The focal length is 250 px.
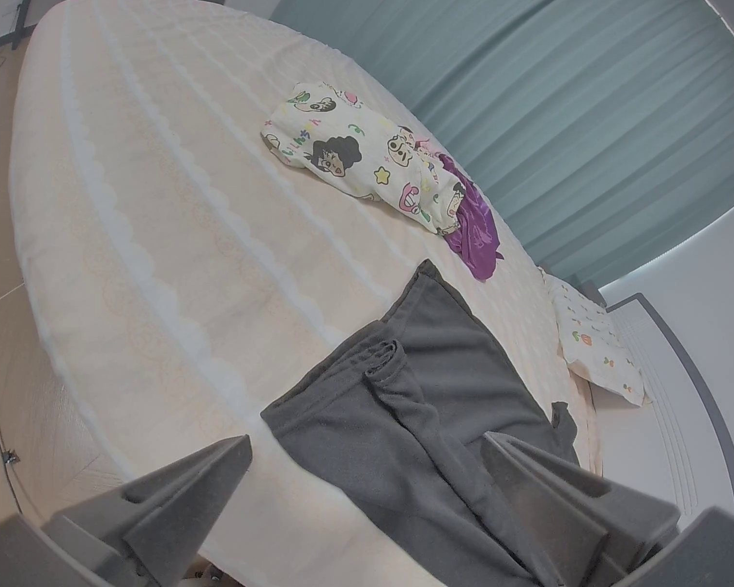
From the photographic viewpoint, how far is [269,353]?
0.142 metres

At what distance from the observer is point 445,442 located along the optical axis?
0.575ft

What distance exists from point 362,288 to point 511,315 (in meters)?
0.381

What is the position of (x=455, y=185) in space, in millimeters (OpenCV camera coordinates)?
(139, -172, 371)

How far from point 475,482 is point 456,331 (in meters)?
0.160

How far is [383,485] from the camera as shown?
131 mm

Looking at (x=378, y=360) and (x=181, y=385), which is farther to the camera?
(x=378, y=360)

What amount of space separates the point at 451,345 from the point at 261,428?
0.208 meters

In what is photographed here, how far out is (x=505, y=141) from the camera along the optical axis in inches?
49.41

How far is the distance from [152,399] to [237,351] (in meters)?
0.052

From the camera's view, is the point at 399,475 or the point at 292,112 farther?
the point at 292,112

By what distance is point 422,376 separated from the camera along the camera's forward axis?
0.207 m

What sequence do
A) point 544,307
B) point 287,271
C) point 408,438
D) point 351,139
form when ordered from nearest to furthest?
point 408,438
point 287,271
point 351,139
point 544,307

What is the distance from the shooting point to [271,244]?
185mm

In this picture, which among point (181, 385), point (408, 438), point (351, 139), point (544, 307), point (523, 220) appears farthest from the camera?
point (523, 220)

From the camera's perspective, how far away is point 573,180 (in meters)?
1.150

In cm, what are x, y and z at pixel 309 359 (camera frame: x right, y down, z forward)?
(-3.7, 4.3, 15.7)

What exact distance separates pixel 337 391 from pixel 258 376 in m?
0.049

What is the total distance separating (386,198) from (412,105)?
1.558 metres

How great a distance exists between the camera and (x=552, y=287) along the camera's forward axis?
3.274 feet

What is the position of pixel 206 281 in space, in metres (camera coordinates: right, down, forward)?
(-0.097, -0.009, 0.137)

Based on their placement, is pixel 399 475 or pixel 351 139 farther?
pixel 351 139

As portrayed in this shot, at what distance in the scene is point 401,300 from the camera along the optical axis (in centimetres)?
25.0
